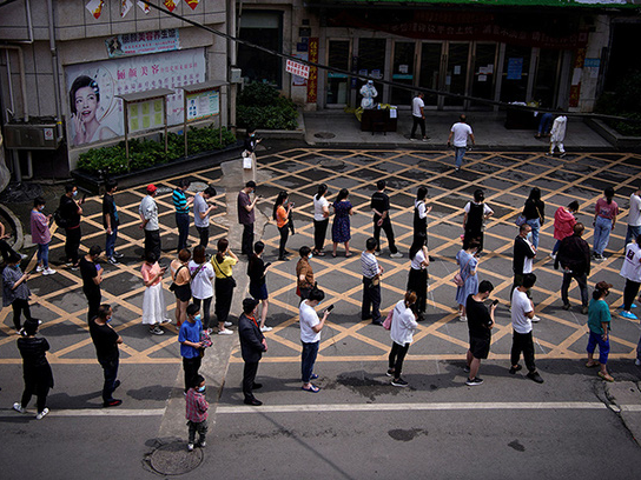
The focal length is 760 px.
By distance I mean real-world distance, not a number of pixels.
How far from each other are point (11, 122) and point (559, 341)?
13.3 meters

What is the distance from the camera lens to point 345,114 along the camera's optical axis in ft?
85.6

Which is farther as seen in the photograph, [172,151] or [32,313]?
[172,151]

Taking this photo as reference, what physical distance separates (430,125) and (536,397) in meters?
15.6

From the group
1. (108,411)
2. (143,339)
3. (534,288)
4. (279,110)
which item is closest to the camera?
(108,411)

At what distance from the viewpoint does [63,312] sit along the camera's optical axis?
1313 centimetres

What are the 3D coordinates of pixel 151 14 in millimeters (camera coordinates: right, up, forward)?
(-4318, 5763, 19337)

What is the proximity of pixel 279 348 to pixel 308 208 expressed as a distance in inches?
254

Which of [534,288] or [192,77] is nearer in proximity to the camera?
[534,288]

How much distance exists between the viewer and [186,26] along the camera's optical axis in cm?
2056

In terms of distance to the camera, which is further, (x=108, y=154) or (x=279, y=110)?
(x=279, y=110)

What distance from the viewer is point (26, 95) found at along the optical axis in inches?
709

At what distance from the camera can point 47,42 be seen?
17771 mm

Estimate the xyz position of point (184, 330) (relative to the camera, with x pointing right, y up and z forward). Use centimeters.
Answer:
(-182, -120, 1011)

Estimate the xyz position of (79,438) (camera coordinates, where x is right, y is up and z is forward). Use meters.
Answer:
(-3.09, -2.55, 9.71)

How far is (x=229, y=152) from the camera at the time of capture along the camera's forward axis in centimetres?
2111

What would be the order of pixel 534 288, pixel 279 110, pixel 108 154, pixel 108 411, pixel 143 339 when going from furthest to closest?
pixel 279 110
pixel 108 154
pixel 534 288
pixel 143 339
pixel 108 411

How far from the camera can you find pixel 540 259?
1575 cm

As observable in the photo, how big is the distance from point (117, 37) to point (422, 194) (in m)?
9.52

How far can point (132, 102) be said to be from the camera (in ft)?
63.6

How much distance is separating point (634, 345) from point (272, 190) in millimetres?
9695

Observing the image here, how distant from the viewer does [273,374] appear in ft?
37.5

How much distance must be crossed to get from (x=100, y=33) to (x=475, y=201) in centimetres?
1015
